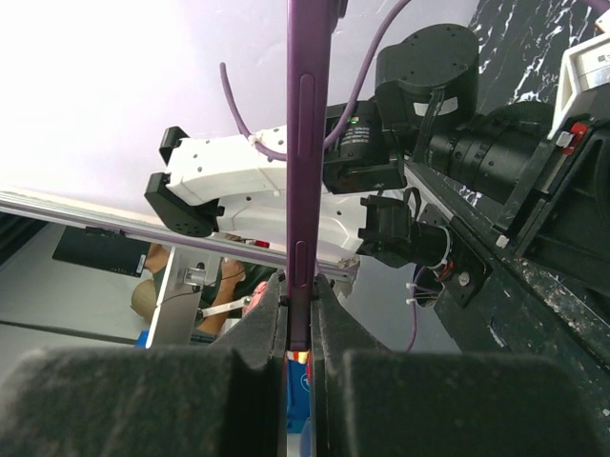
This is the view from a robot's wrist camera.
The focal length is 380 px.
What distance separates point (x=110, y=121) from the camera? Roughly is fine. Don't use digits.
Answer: seventy-one centimetres
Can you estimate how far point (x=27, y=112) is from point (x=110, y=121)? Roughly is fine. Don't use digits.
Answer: fifteen centimetres
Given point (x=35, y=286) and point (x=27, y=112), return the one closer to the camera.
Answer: point (x=27, y=112)
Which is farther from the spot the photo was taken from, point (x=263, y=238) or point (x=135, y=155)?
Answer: point (x=135, y=155)
